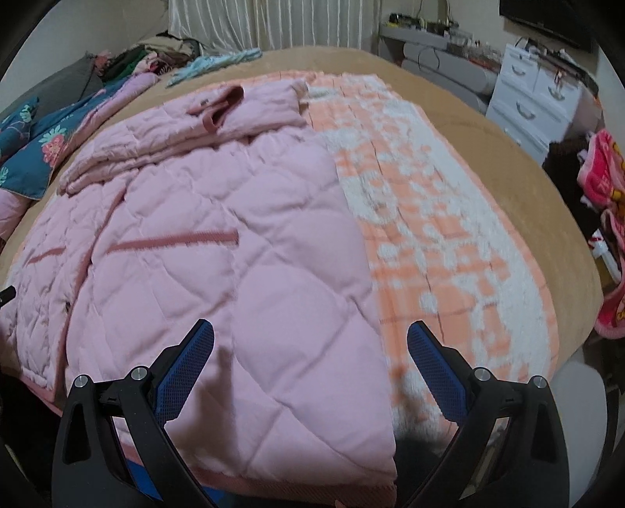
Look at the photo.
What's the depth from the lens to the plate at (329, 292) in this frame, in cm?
The camera can't see the plate from here.

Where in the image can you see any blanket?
(449, 235)

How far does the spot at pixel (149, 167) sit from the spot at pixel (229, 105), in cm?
It's about 15.2 centimetres.

